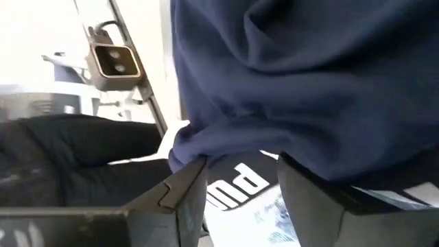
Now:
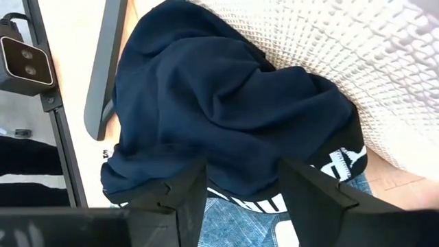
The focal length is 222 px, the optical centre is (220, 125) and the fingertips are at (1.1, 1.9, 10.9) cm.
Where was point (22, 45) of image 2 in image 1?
[110, 48]
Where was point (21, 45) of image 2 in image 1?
[109, 48]
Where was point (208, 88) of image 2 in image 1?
[235, 8]
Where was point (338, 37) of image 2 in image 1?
out of view
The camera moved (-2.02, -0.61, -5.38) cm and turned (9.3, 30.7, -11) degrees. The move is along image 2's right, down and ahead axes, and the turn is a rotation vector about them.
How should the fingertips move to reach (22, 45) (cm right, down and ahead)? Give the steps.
In image 1: (110, 48)
Lens distortion: small
Without the rotation = (110, 48) rotated by (-9.3, -30.7, 11) degrees = (-72, 12)
Disparity in x = -72 - 22 = -94 px
Pixels from centre = -72 - 220 = -292 px
Depth = (focal length * move right - pixels from centre * move ahead) / disparity = (222 * (-2.02) - (-292) * (-5.38)) / (-94) = (-448.44 - 1570.96) / (-94) = -2019.4 / (-94) = 21.5 cm
Right of the camera ≈ -19.5 cm
Down from the camera ≈ -7.8 cm
From the fingertips = (right, down, depth) - fingertips = (-19.5, -7.8, 21.5) - (1.1, 1.9, 10.9) = (-20.6, -9.7, 10.6) cm
Between the fingers? no
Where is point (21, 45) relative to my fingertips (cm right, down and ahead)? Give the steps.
In image 1: (109, 48)
Lens distortion: small
Without the rotation = (109, 48) rotated by (-9.3, -30.7, 11) degrees = (-75, 11)
Disparity in x = -75 - 21 = -96 px
Pixels from centre = -75 - 220 = -295 px
Depth = (focal length * move right - pixels from centre * move ahead) / disparity = (222 * (-2.02) - (-295) * (-5.38)) / (-96) = (-448.44 - 1587.1) / (-96) = -2035.54 / (-96) = 21.2 cm
Right of the camera ≈ -19.3 cm
Down from the camera ≈ -7.7 cm
From the fingertips = (right, down, depth) - fingertips = (-19.3, -7.7, 21.2) - (1.1, 1.9, 10.9) = (-20.4, -9.6, 10.3) cm
Between the fingers? no
